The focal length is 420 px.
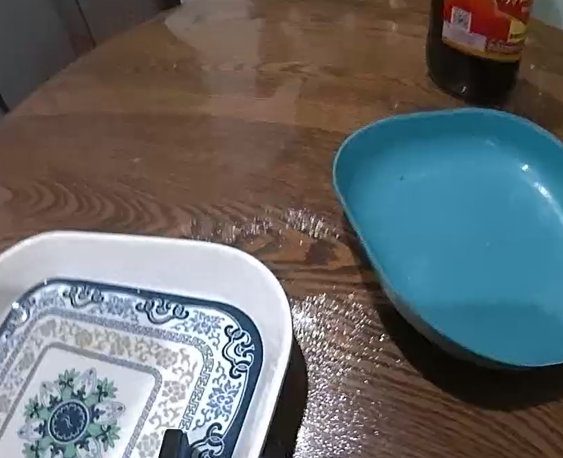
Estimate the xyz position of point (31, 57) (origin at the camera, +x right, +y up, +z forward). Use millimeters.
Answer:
(-621, 499, 926)

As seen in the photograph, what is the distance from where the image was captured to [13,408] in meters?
0.127

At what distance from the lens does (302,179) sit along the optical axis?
0.204 m

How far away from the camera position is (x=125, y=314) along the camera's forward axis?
15.2 cm

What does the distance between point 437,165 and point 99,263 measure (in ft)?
0.522

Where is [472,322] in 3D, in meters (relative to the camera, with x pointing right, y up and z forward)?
(0.073, -0.031, 0.147)

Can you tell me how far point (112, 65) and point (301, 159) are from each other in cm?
21.5

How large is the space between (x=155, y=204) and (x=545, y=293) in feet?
0.599

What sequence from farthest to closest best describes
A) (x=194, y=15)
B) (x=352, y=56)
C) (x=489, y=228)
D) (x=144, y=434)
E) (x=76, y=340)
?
(x=194, y=15), (x=352, y=56), (x=489, y=228), (x=76, y=340), (x=144, y=434)

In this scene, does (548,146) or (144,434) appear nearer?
(144,434)

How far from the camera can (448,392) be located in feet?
0.433

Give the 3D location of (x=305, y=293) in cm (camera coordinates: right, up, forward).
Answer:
(0.9, -2.5, 16.1)

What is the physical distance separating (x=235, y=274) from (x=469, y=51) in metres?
0.195

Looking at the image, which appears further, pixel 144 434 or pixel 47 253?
pixel 47 253

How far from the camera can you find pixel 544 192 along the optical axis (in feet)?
0.592

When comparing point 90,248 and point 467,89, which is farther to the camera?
point 467,89

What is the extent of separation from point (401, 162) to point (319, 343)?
0.316 ft

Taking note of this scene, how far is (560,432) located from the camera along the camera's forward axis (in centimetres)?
11.8

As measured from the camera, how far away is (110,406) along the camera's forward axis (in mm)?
127

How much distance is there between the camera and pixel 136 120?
0.257 metres

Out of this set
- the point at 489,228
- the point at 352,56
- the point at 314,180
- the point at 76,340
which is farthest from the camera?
the point at 352,56

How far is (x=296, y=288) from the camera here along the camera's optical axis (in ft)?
0.536

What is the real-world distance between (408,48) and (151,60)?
0.199 metres
